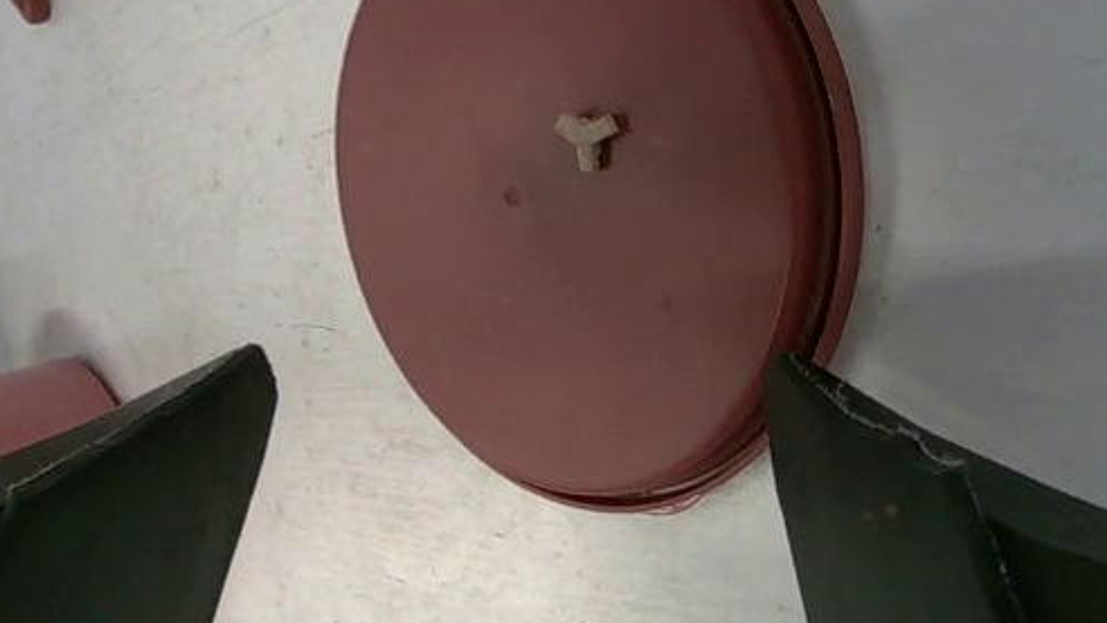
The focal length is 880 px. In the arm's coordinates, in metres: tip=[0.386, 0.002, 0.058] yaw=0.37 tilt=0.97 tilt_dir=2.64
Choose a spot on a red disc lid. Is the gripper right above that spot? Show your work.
Red disc lid: at (595, 154)
Where the gripper would land: (633, 336)
Offset right in the picture ≈ -0.008 m
Offset up in the picture ≈ 0.035 m
Picture right, in the arm's axes = (cos(yaw), sin(yaw)) = (cos(0.37), sin(0.37)) = (0.932, 0.362)
Picture up, in the arm's axes = (-sin(yaw), cos(yaw)) = (-0.362, 0.932)
Move = offset right · picture right + offset up · picture up = -0.008 · (0.932, 0.362) + 0.035 · (-0.362, 0.932) = (-0.020, 0.030) m
Target = tip + move = (0.386, 0.002) + (-0.020, 0.030) = (0.366, 0.032) m
Distance to move = √((-0.020)² + 0.030²) = 0.036 m
Lined up (within 0.02 m)? 0.036 ≥ 0.02, so no
